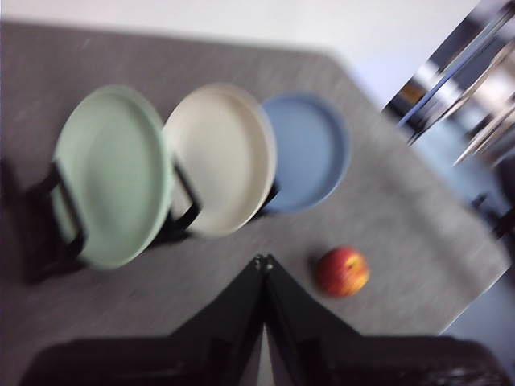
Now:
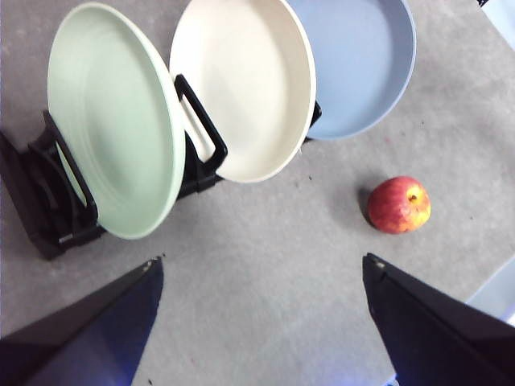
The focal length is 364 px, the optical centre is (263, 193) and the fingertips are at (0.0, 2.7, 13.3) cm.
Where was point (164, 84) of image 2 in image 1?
[162, 147]
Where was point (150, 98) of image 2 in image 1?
[147, 160]
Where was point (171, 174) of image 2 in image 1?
[159, 210]
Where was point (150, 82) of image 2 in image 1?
[150, 147]
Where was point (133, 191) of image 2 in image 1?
[119, 230]
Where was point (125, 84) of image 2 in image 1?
[127, 148]
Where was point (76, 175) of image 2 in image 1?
[73, 211]
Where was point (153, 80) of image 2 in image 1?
[152, 145]
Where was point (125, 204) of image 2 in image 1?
[110, 240]
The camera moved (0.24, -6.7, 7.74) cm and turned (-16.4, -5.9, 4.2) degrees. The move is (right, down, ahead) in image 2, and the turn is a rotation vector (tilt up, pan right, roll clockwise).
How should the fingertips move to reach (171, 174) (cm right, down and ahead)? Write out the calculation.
Match in image 1: (159, 210)
Lens distortion: small
Without the rotation = (159, 210) rotated by (16.4, 5.9, -4.2) degrees = (194, 111)
Disparity in y = 111 - 174 = -63 px
Pixels from centre = 111 - 193 = -82 px
Depth = (focal length * move down - pixels from centre * move ahead) / disparity = (364 * (-6.7) - (-82) * 7.74) / (-63) = (-2438.8 - (-634.68)) / (-63) = -1804.12 / (-63) = 28.6 cm
Right of the camera = (x - centre x) * depth / focal length = (171 - 263) * 28.6 / 364 = -7.2 cm
Down from the camera = (y - centre y) * depth / focal length = (174 - 193) * 28.6 / 364 = -1.5 cm
From the fingertips = (right, down, depth) - fingertips = (-7.2, -1.5, 28.6) - (0.0, 2.7, 13.3) = (-7.2, -4.2, 15.3) cm
Between the fingers? no
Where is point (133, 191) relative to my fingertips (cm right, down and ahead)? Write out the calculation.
Match in image 1: (119, 230)
Lens distortion: small
Without the rotation = (119, 230) rotated by (16.4, 5.9, -4.2) degrees = (159, 134)
Disparity in y = 134 - 191 = -57 px
Pixels from centre = 134 - 193 = -59 px
Depth = (focal length * move down - pixels from centre * move ahead) / disparity = (364 * (-6.7) - (-59) * 7.74) / (-57) = (-2438.8 - (-456.66)) / (-57) = -1982.14 / (-57) = 34.8 cm
Right of the camera = (x - centre x) * depth / focal length = (133 - 263) * 34.8 / 364 = -12.4 cm
Down from the camera = (y - centre y) * depth / focal length = (191 - 193) * 34.8 / 364 = -0.2 cm
From the fingertips = (right, down, depth) - fingertips = (-12.4, -0.2, 34.8) - (0.0, 2.7, 13.3) = (-12.4, -2.9, 21.5) cm
Between the fingers? no
